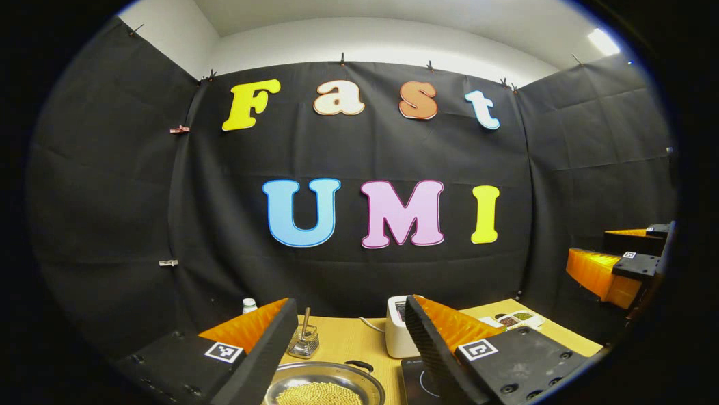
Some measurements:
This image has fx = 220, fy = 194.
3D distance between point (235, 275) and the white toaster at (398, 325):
28.7 inches.
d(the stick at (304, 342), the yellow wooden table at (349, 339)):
6.7 inches.
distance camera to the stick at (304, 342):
19.0 inches.
